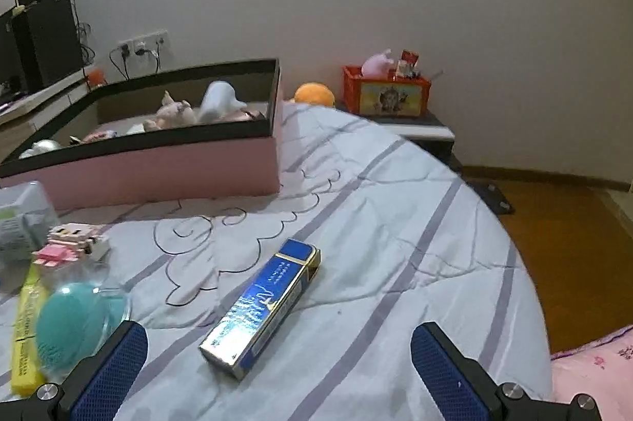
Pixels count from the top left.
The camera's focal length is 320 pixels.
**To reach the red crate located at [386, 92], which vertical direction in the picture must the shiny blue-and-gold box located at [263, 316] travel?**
up

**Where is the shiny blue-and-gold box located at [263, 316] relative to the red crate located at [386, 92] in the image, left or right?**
left

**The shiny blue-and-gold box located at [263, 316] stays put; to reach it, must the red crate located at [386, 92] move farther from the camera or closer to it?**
closer

